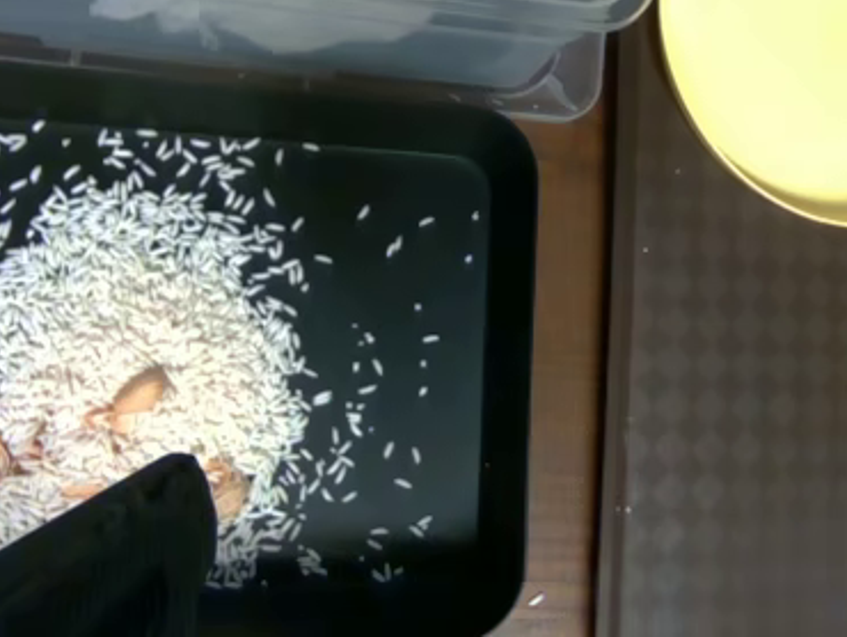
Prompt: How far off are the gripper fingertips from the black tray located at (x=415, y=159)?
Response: 0.223 m.

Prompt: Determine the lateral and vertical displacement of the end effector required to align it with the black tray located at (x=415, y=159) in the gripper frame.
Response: Left by 0.049 m, down by 0.037 m.

